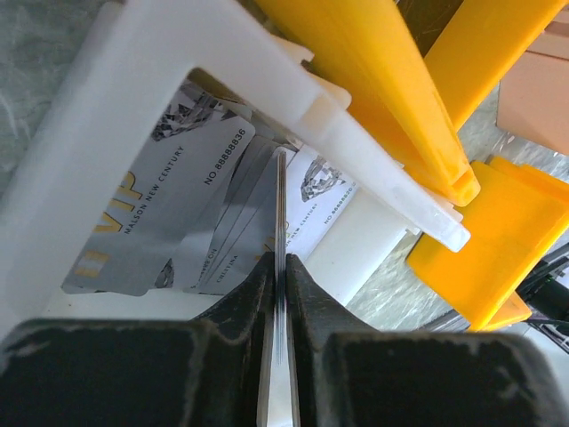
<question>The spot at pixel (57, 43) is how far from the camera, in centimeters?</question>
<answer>10.2cm.</answer>
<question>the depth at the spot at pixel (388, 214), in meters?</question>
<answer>Somewhere near 0.185m.</answer>
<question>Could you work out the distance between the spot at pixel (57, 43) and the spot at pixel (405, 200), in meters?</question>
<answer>It comes to 0.113m.</answer>
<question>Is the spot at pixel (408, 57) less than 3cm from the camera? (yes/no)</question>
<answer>no</answer>
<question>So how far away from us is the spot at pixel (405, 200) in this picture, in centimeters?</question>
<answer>The camera is 10.1cm from the spot at pixel (405, 200).</answer>
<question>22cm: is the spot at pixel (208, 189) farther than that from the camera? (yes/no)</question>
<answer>no</answer>
